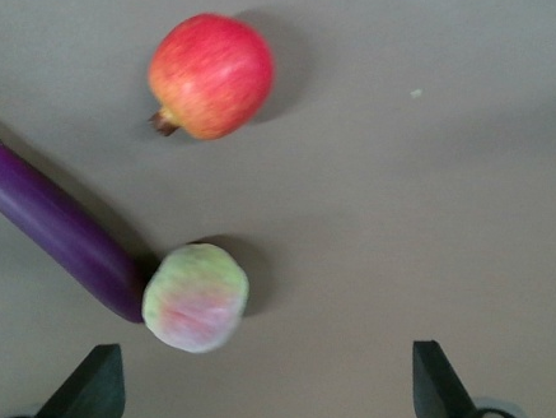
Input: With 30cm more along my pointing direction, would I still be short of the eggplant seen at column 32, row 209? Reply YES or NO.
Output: NO
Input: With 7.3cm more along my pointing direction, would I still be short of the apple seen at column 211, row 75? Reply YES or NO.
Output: YES
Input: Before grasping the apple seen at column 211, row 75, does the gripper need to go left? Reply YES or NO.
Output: YES
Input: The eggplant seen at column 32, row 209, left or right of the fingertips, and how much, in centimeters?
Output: Left by 17.7cm
